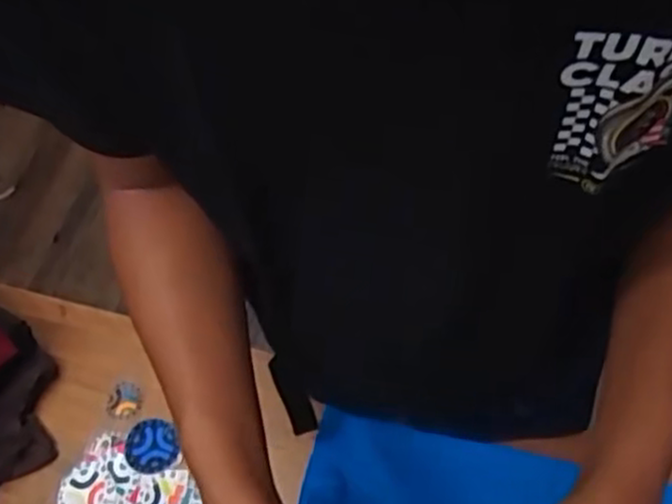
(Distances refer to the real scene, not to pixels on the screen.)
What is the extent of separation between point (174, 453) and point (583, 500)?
18.85 inches

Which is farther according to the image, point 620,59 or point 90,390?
point 90,390

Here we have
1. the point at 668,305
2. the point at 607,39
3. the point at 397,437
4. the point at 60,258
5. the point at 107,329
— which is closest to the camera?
the point at 607,39

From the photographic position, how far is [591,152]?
32.0cm

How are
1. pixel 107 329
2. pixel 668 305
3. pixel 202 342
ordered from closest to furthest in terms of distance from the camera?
pixel 668 305 → pixel 202 342 → pixel 107 329

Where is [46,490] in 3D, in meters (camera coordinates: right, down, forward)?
(-0.287, 0.236, 0.750)

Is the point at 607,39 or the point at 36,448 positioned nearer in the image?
the point at 607,39

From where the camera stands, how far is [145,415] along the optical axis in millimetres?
776

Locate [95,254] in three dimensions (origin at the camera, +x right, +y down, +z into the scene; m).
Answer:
(-0.575, 0.006, 1.804)

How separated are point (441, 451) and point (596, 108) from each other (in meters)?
0.497

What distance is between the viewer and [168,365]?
1.485 feet

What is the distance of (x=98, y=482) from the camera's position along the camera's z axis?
29.32 inches

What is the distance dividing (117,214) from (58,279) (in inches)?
53.85

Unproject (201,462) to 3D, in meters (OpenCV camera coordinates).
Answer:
(-0.076, 0.119, 0.425)

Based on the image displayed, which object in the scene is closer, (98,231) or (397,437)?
(397,437)

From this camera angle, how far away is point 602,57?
279 millimetres

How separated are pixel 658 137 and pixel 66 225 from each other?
5.612 feet

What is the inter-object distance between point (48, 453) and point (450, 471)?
0.405m

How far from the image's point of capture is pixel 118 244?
484 mm

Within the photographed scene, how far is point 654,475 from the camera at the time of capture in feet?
1.244

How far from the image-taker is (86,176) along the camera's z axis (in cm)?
192.8

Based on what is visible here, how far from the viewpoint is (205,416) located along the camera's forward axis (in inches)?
17.17

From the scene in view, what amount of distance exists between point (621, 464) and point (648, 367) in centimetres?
5.7
